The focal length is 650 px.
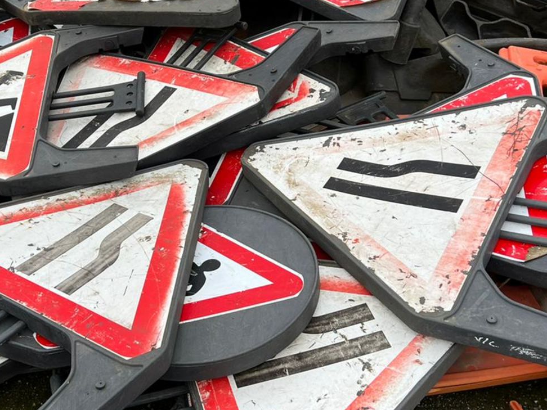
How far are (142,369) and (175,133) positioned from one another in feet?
3.75

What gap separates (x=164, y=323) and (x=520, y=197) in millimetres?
1491

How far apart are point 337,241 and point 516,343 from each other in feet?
2.20

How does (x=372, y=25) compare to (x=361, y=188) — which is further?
(x=372, y=25)

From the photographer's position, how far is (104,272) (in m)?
2.21

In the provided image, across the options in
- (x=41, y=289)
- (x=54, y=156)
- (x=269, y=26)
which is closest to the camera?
(x=41, y=289)

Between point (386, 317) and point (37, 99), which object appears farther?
point (37, 99)

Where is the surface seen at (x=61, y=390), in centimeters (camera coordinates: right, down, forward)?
(-63, 55, 187)

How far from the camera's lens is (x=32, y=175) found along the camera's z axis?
8.26 feet

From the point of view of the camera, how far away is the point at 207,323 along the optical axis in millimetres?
2206

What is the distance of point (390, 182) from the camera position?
8.69 ft

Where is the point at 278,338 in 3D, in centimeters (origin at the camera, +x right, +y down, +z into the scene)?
(1, 44, 216)

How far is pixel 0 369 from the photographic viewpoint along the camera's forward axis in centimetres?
222

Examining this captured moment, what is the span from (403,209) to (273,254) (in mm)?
533

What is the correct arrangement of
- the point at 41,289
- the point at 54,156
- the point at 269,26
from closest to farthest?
the point at 41,289, the point at 54,156, the point at 269,26

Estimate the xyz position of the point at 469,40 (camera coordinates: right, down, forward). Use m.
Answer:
(0.96, -0.82, 3.40)

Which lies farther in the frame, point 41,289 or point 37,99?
point 37,99

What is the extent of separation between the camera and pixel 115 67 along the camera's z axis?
122 inches

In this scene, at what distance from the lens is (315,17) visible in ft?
12.0

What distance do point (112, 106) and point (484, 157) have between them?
5.22 feet

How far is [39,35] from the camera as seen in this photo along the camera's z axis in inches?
122

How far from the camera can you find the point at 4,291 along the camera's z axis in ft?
6.97

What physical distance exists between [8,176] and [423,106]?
7.18 ft
